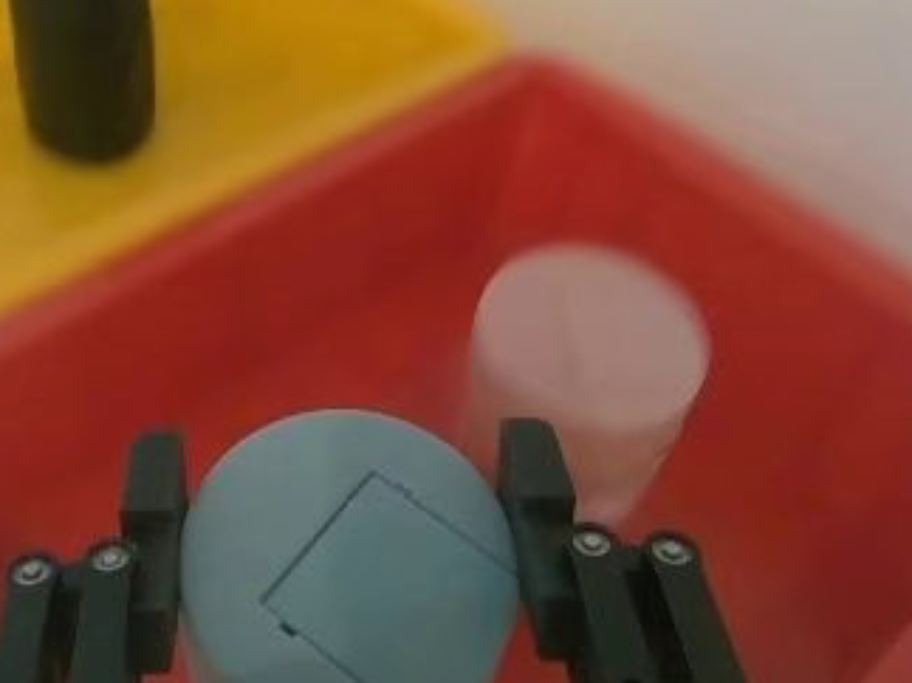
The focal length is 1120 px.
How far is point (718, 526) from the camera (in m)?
0.30
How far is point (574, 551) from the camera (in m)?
0.15
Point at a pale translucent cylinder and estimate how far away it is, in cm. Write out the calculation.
Position in the image: (588, 357)
Opposite edges: (475, 311), (682, 425)
Apparent size = √((682 - 475)² + (425 - 311)²) = 236 px
Actual size ≈ 4.8 cm
Distance = focal length · actual size / apparent size = 1120 · 4.8 / 236 = 22.8 cm
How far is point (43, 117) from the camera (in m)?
0.37
